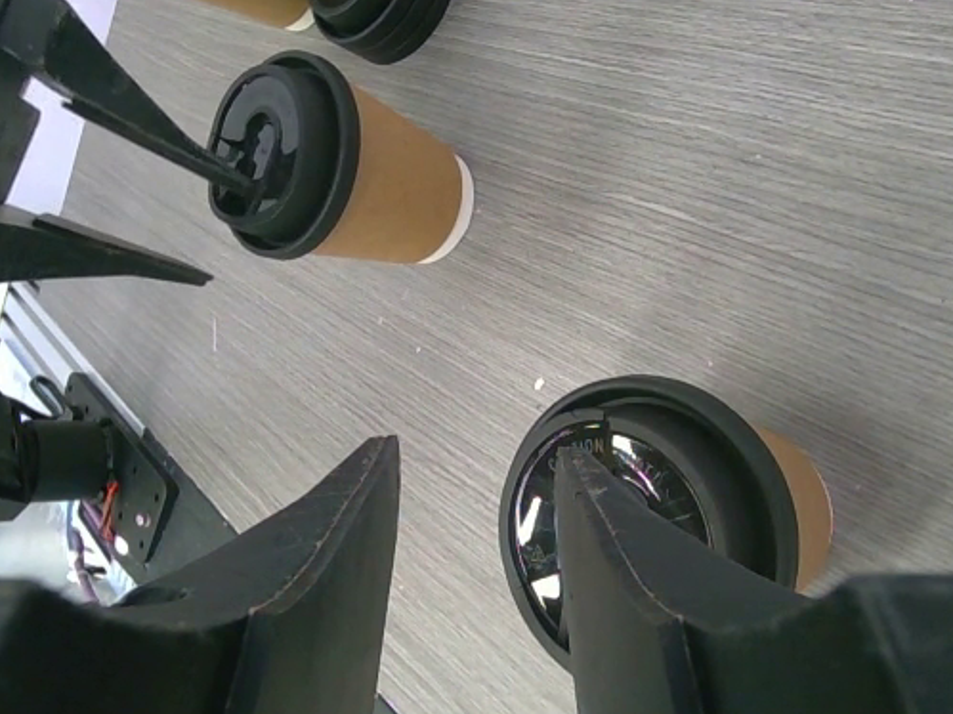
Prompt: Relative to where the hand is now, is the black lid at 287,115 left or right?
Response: left

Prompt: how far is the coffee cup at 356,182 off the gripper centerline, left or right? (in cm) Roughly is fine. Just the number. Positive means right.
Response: -5

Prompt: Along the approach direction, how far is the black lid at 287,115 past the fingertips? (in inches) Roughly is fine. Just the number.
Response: 7

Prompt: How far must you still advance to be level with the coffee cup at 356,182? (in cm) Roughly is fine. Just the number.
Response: 17

